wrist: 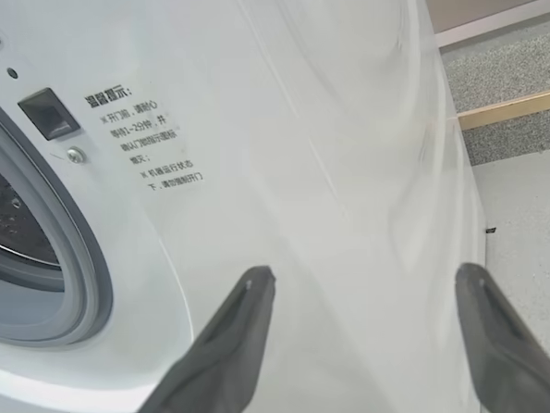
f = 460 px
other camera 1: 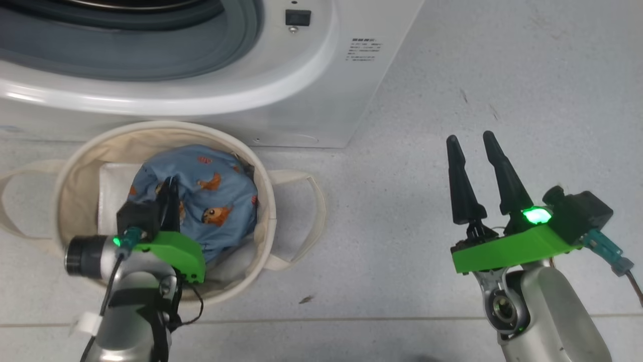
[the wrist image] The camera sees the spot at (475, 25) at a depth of nine hundred thirty millimetres.
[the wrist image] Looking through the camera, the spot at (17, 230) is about five hundred twenty-one millimetres away.
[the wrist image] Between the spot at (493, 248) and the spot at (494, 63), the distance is four hundred nineteen millimetres.
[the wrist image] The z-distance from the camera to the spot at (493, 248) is six hundred forty-three millimetres.
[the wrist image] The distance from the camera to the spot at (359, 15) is three hundred fifteen millimetres.
